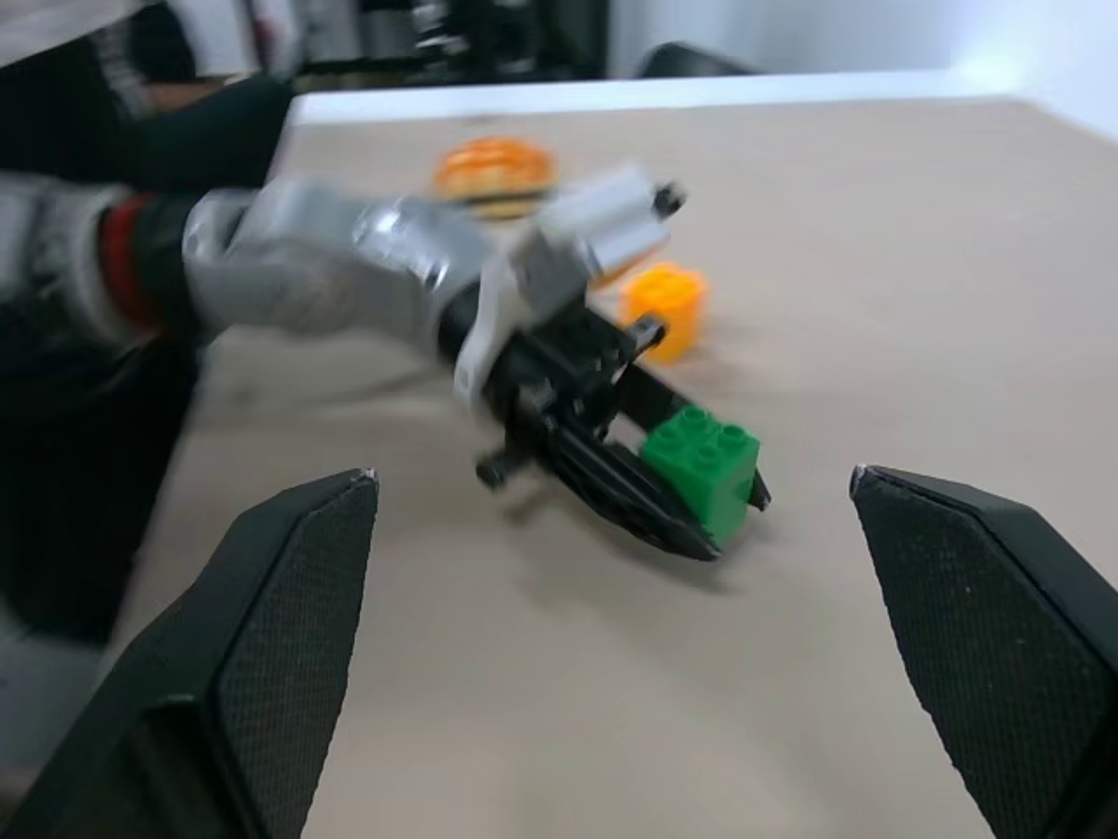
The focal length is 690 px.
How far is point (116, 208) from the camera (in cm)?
28.4
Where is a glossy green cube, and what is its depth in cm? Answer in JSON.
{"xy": [704, 455], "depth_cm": 24.9}
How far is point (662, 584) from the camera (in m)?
0.256
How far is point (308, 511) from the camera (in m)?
0.078
